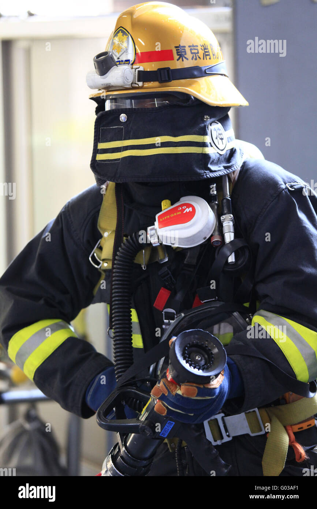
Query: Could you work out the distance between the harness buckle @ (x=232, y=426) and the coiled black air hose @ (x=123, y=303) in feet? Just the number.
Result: 1.1
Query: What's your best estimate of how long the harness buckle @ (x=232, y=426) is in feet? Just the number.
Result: 0.4
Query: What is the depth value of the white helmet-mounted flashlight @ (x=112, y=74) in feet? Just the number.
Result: 5.0
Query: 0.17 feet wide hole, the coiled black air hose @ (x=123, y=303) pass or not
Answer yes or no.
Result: Yes.
